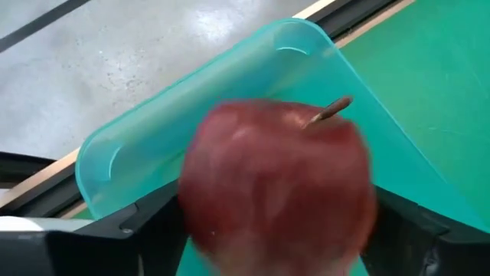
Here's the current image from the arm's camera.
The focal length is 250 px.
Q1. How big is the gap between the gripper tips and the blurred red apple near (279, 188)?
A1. 3.7 cm

